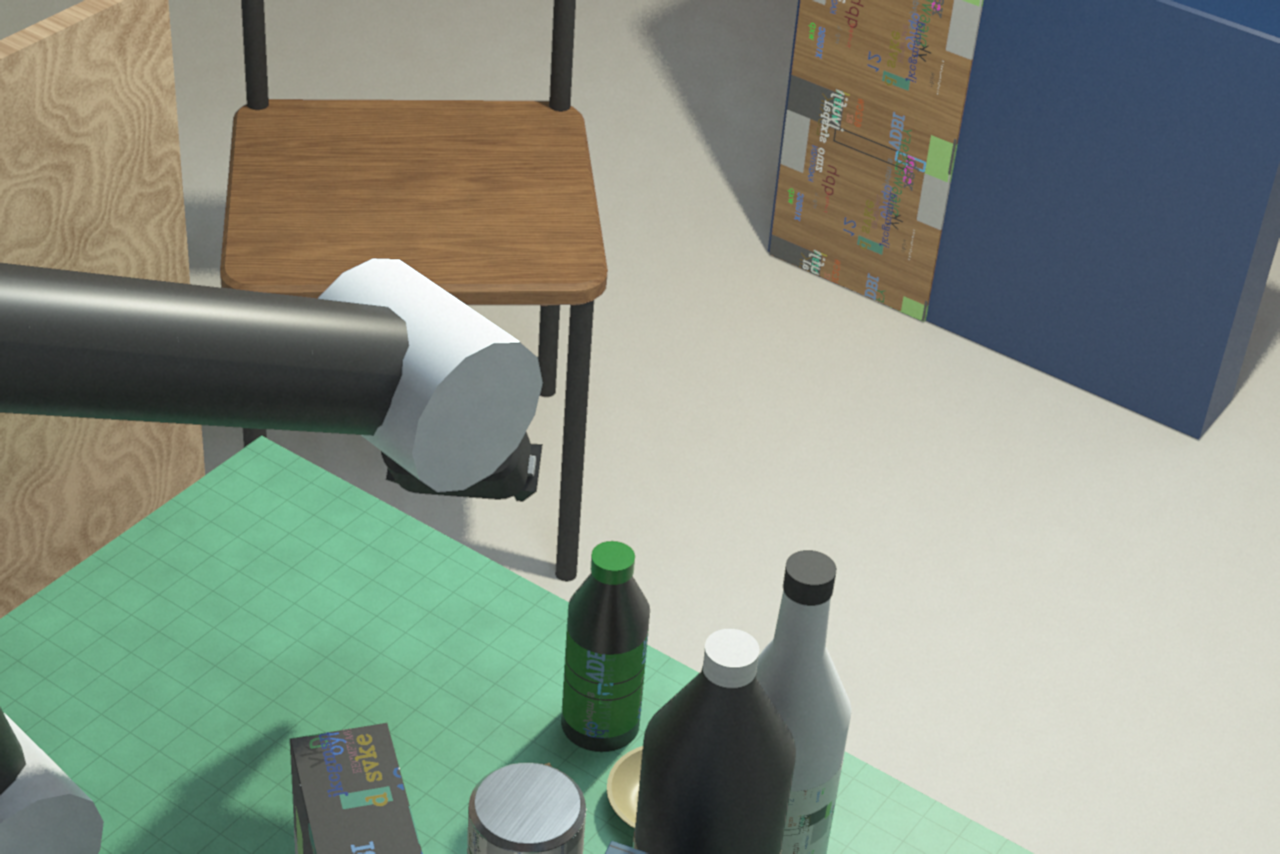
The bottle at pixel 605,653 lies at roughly 1.49 m from the camera.
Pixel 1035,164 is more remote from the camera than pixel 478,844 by 1.65 m.
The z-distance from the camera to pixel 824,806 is 1.36 m.
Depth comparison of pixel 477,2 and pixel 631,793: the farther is pixel 477,2.
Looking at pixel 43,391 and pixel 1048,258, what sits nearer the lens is pixel 43,391.
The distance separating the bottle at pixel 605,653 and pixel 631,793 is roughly 0.11 m.
